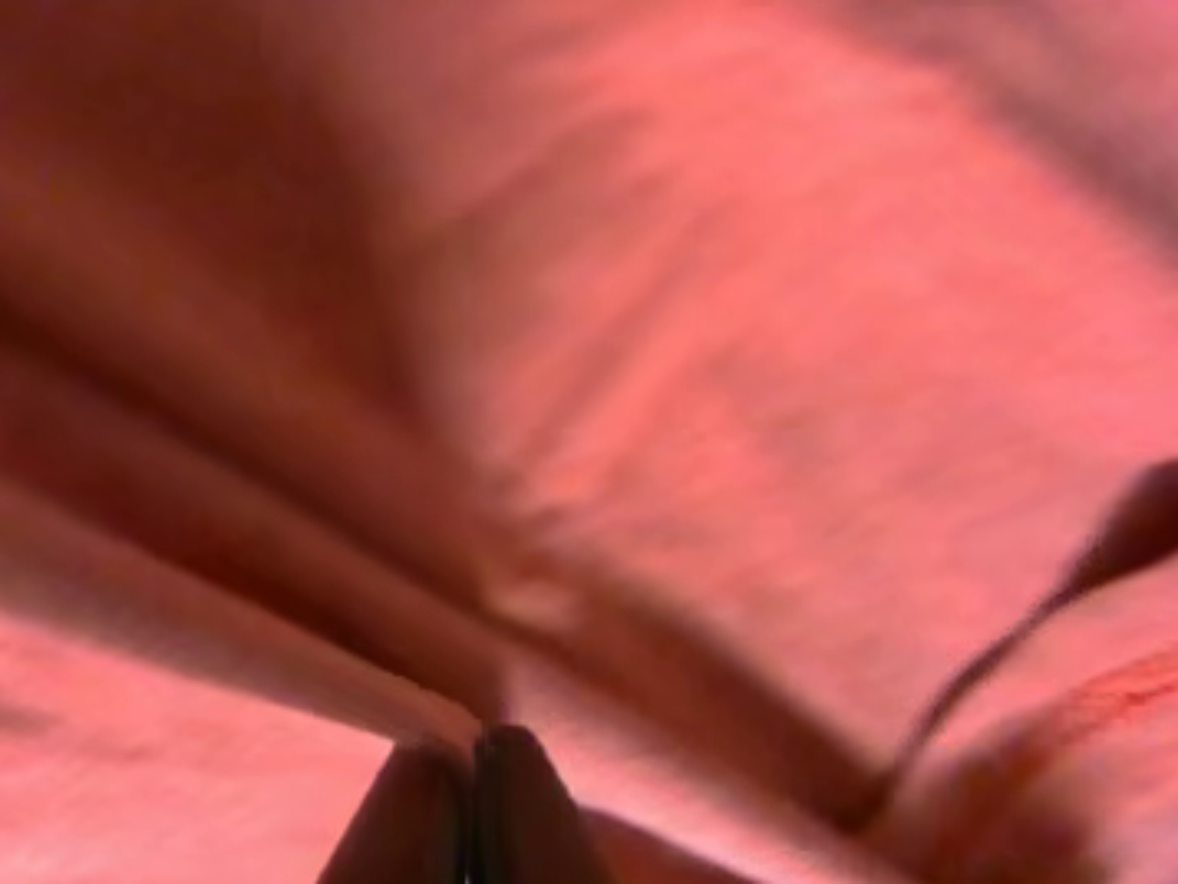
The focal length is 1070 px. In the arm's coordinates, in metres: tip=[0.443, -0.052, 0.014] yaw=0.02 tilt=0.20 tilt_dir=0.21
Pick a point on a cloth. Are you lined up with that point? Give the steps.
Cloth: pixel (278, 278)
Where the gripper would land: (433, 678)
Offset right in the picture ≈ -0.012 m
Offset up in the picture ≈ 0.042 m
Picture right, in the arm's axes = (cos(yaw), sin(yaw)) = (cos(0.02), sin(0.02)) = (1.000, 0.020)
Picture up, in the arm's axes = (-sin(yaw), cos(yaw)) = (-0.020, 1.000)
Move = offset right × picture right + offset up × picture up = -0.012 × (1.000, 0.020) + 0.042 × (-0.020, 1.000) = (-0.013, 0.042) m
Target = tip + move = (0.443, -0.052) + (-0.013, 0.042) = (0.430, -0.010) m
Distance to move = √((-0.013)² + 0.042²) = 0.044 m
Lined up (within 0.02 m)? 0.044 ≥ 0.02, so no
